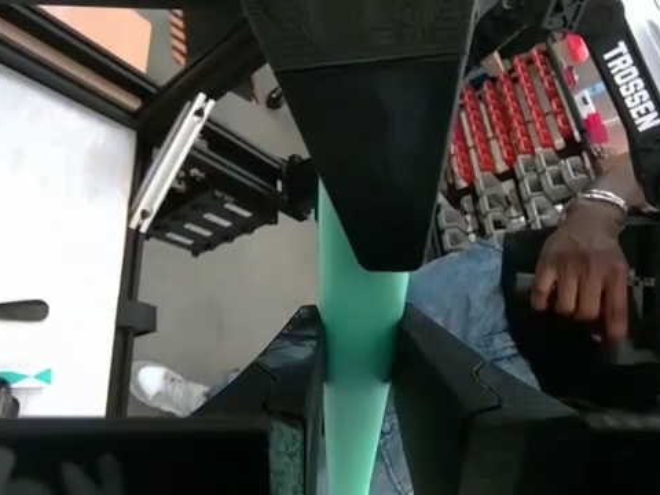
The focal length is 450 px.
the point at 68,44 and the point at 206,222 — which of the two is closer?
the point at 68,44

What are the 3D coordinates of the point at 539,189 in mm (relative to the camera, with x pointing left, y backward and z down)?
(-1396, -3040, -390)

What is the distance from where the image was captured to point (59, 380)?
13.19 inches

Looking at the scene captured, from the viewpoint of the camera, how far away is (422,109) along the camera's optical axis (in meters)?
0.068

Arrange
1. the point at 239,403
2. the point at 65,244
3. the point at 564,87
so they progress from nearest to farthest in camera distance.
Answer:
the point at 239,403 → the point at 65,244 → the point at 564,87

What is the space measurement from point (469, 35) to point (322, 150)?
0.027 metres

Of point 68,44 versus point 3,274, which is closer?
point 3,274

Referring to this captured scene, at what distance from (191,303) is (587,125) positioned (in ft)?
8.958

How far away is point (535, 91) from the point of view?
10.359 feet

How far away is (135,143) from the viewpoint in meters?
0.467

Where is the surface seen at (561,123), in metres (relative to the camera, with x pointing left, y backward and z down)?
(-1.529, -3.014, -0.823)

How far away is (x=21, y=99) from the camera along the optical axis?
1.253ft

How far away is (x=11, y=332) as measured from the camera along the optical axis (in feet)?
1.047

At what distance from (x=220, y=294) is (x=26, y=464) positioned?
1587mm

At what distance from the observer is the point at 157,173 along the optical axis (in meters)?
0.425

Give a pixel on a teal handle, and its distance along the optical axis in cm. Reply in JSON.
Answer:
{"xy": [356, 343], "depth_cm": 9.8}

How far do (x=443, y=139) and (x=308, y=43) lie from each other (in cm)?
2.5

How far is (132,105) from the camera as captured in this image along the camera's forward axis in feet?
1.564
